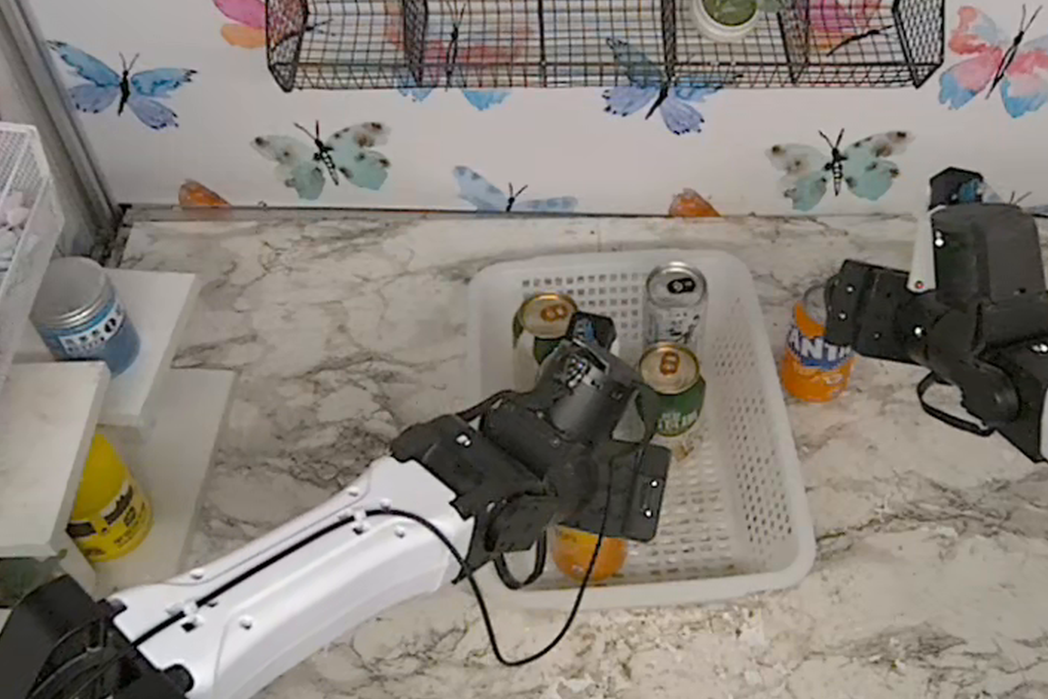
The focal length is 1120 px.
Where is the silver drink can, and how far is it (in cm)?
(675, 292), 97.5 cm
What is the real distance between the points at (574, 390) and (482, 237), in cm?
59.7
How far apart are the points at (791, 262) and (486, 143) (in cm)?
34.9
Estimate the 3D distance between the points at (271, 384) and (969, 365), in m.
0.67
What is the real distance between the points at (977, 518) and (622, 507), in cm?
40.0
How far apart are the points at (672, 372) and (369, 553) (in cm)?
45.3
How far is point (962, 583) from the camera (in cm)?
96.2
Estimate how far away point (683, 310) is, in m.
0.96
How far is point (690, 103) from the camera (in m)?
1.16
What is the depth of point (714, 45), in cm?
100.1
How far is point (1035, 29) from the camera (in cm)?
109.1
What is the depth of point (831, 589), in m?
0.95
